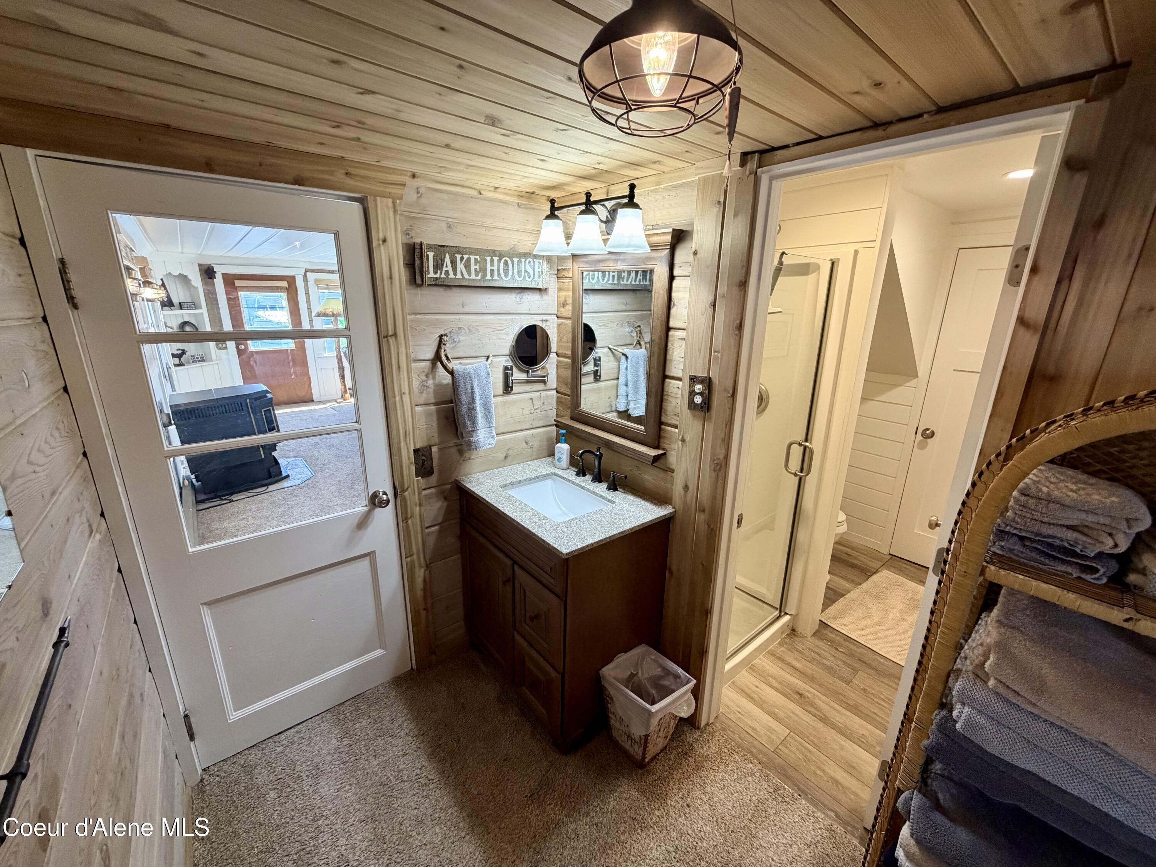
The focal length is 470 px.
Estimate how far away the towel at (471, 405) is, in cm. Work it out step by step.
Opposite edges: (470, 365), (477, 450)
Real span: about 35.9 cm
Apparent span = sqrt((477 - 470)^2 + (450 - 365)^2) = 85 px
Depth = focal length * real span / apparent span = 470 * 35.9 / 85 = 198.5 cm
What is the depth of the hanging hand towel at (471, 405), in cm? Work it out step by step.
Opposite edges: (470, 364), (478, 449)
Real span: about 35.9 cm
Apparent span = sqrt((478 - 470)^2 + (449 - 364)^2) = 85 px
Depth = focal length * real span / apparent span = 470 * 35.9 / 85 = 198.5 cm
